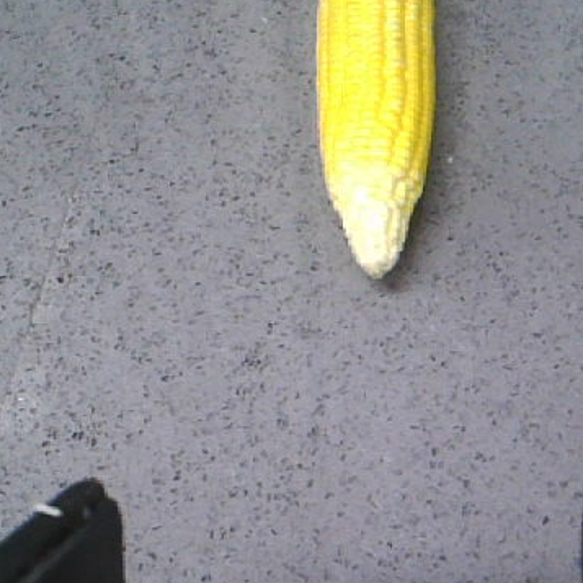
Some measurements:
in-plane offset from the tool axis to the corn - Right 1 cm and up 6 cm
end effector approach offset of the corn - 23 cm
